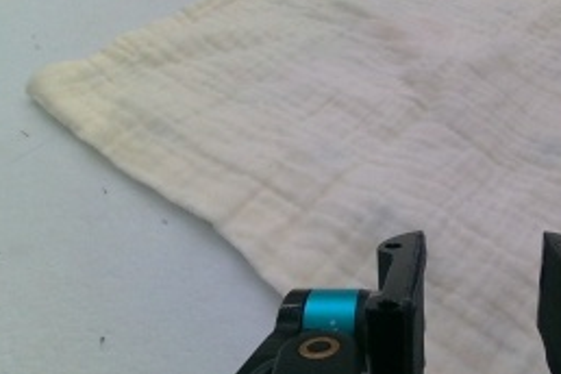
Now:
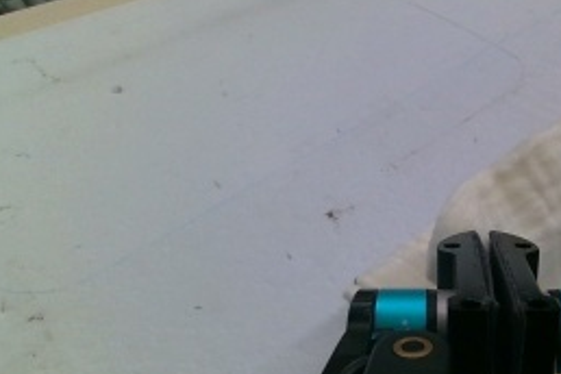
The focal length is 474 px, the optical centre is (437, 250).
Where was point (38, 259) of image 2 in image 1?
out of view
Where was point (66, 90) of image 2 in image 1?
out of view
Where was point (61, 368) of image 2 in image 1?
out of view
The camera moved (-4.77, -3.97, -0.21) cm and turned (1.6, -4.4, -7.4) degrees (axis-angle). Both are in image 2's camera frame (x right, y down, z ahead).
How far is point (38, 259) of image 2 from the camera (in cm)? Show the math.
In image 1: out of view, so can't triangulate
Depth ≈ 18.8 cm
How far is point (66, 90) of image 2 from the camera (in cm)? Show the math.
In image 1: out of view, so can't triangulate
Depth ≈ 25.6 cm
